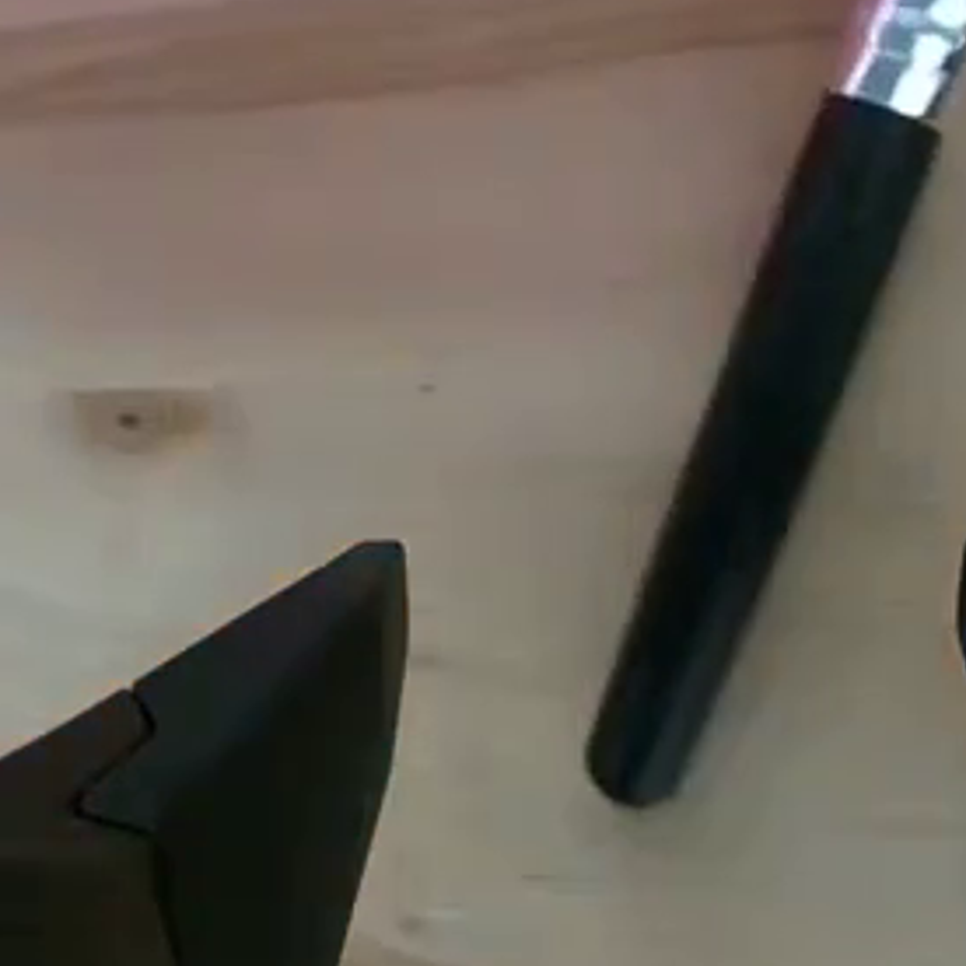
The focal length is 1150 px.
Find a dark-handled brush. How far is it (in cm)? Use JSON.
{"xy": [799, 414], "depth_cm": 11.2}
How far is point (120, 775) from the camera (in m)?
0.063
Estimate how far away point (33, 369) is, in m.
0.146
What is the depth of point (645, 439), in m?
0.126
